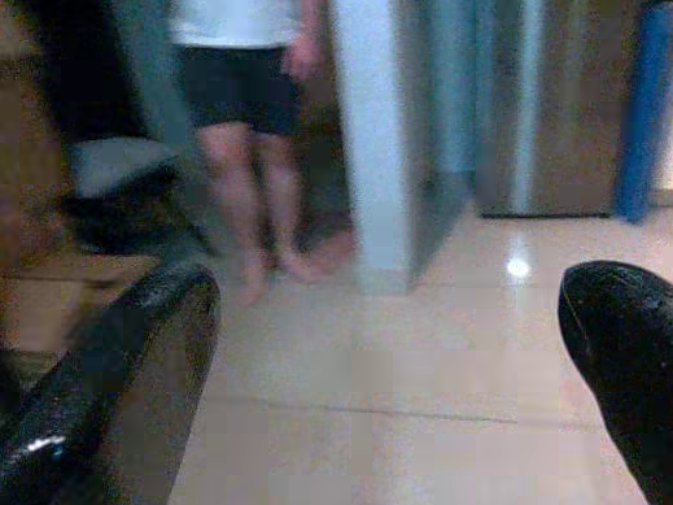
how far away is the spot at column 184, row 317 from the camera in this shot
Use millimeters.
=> I'd estimate 81 mm.
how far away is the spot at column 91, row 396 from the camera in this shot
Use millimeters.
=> I'd estimate 61 mm.
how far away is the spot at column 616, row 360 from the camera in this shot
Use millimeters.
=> I'd estimate 79 mm.
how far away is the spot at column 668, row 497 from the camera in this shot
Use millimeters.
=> I'd estimate 75 mm.
